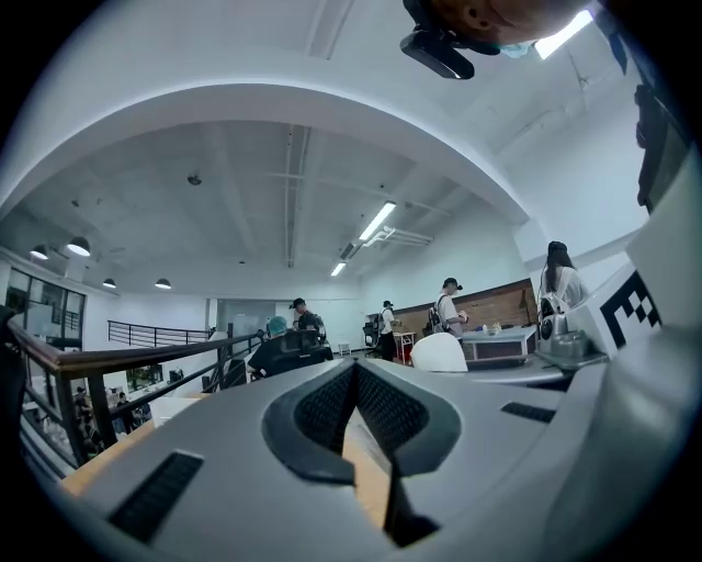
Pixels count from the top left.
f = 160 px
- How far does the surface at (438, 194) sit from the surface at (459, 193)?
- 0.29 m
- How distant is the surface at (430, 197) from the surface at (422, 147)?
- 1.53 m
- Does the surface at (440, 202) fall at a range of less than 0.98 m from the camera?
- no
